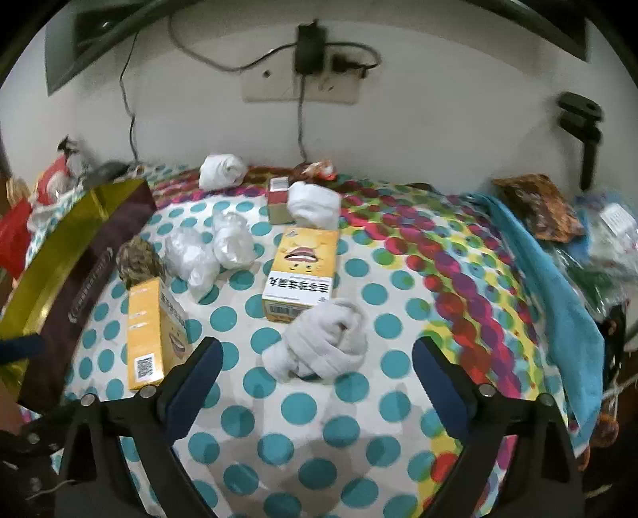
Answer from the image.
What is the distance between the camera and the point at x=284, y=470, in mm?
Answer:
around 119 mm
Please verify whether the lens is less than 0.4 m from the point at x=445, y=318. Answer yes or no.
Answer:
yes
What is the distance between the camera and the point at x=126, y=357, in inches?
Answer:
around 6.3 in
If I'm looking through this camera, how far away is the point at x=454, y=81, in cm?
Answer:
around 21.4 cm
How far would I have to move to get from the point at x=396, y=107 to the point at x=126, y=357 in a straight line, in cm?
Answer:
around 42.5 cm
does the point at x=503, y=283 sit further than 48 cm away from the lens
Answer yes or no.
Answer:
no
